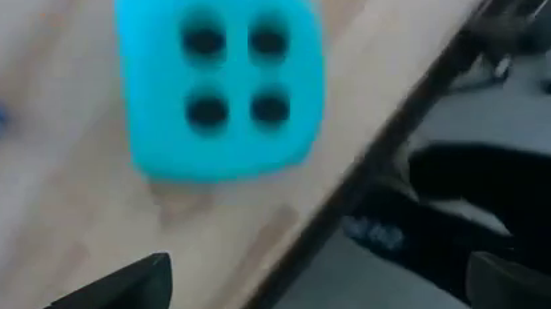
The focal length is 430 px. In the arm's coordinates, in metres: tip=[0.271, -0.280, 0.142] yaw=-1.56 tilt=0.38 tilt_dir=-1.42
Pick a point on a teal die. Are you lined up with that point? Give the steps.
Teal die: at (221, 48)
Where the gripper would land: (237, 187)
Gap right in the image ≈ -0.005 m
Gap up in the image ≈ 0.055 m
Image right, in the arm's axes = (cos(yaw), sin(yaw)) = (cos(-1.56), sin(-1.56)) = (0.011, -1.000)
Image up, in the arm's axes = (-sin(yaw), cos(yaw)) = (1.000, 0.011)
Move = gap right × image right + gap up × image up = -0.005 × (0.011, -1.000) + 0.055 × (1.000, 0.011) = (0.055, 0.006) m
New position = tip + move = (0.271, -0.280) + (0.055, 0.006) = (0.326, -0.274) m
Length of the move = √(0.055² + 0.006²) = 0.055 m
Lined up (within 0.02 m)? 0.055 ≥ 0.02, so no
